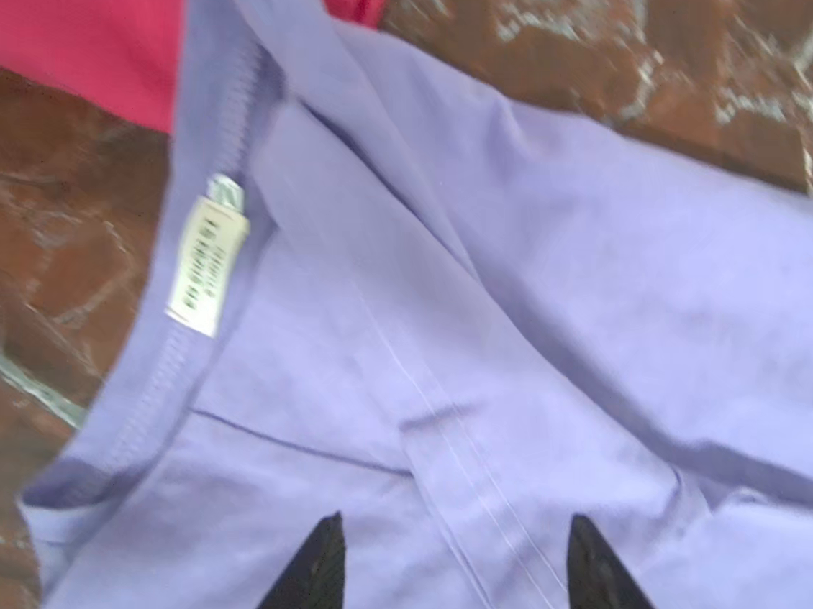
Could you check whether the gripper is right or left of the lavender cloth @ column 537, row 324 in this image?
left
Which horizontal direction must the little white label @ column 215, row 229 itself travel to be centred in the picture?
right
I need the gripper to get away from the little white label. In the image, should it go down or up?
down
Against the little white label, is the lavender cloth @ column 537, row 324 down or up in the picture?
down
